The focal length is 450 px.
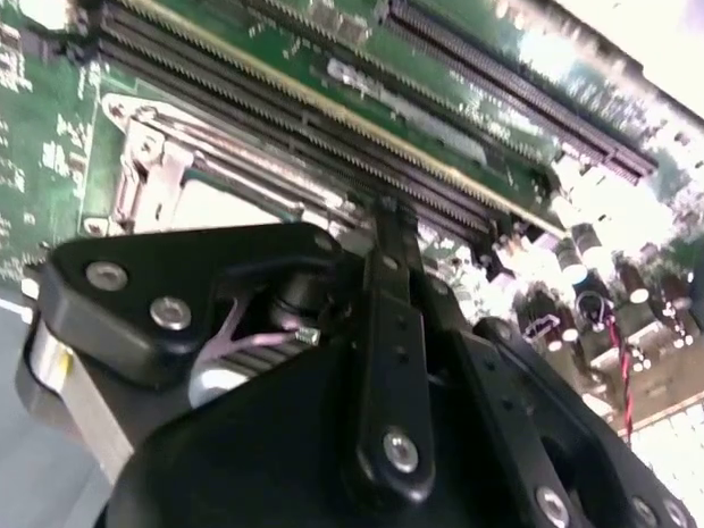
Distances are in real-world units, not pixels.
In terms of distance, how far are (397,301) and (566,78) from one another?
0.079 metres

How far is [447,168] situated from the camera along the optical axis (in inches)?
4.22

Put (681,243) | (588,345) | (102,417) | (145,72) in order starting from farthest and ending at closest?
1. (588,345)
2. (681,243)
3. (145,72)
4. (102,417)

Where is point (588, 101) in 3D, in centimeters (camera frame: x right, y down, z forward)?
(6.6, -4.5, 12.4)

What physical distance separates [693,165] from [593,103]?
0.040 m

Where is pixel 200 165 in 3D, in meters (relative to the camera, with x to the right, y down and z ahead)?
(-0.049, -0.032, 0.145)

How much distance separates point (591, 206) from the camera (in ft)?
0.483

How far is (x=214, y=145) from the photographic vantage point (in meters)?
0.142

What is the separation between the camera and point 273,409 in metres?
0.068

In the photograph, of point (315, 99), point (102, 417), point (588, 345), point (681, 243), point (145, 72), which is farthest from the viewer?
point (588, 345)

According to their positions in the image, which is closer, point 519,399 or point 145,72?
point 519,399

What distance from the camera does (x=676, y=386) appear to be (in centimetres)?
15.9

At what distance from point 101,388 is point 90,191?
122mm

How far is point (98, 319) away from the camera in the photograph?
67 millimetres

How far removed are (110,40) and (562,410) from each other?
0.148m

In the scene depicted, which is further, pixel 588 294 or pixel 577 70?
pixel 588 294

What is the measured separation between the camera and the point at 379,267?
0.111 m

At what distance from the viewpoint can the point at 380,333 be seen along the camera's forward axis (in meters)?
0.085

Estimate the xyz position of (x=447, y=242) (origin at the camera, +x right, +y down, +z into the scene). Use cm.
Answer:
(3.5, -0.8, 16.3)

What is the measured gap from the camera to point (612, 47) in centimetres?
11.3

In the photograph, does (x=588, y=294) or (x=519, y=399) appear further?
(x=588, y=294)

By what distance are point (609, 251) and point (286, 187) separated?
115 millimetres

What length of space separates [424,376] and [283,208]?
0.299 feet
